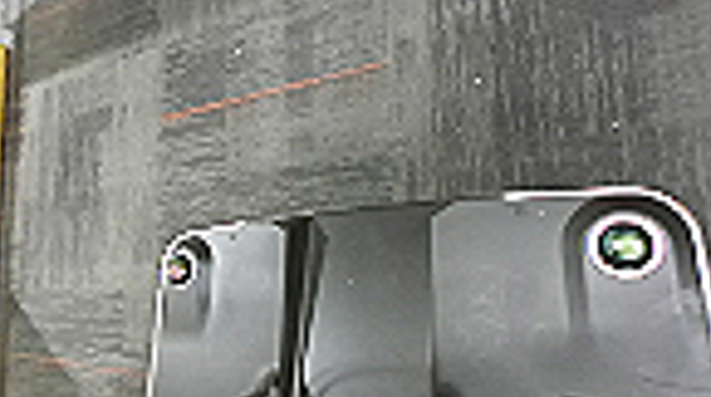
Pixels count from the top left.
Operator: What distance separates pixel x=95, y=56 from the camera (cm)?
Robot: 120.5
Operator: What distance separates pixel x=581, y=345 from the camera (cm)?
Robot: 38.1
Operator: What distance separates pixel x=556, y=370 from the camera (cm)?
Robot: 38.7
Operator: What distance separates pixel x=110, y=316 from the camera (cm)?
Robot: 107.0
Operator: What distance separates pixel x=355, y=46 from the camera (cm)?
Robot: 83.6
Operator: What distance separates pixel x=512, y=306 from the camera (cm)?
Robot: 41.7
